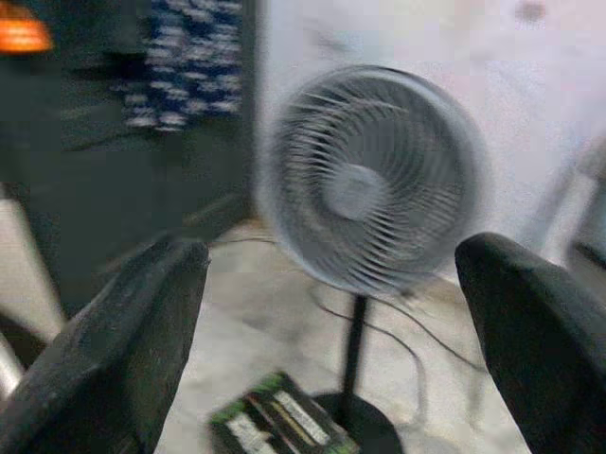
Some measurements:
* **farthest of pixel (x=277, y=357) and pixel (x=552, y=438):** pixel (x=277, y=357)
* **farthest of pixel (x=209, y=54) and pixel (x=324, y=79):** pixel (x=209, y=54)
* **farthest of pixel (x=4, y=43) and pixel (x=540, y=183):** pixel (x=540, y=183)
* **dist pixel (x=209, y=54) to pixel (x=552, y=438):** 42.5 inches
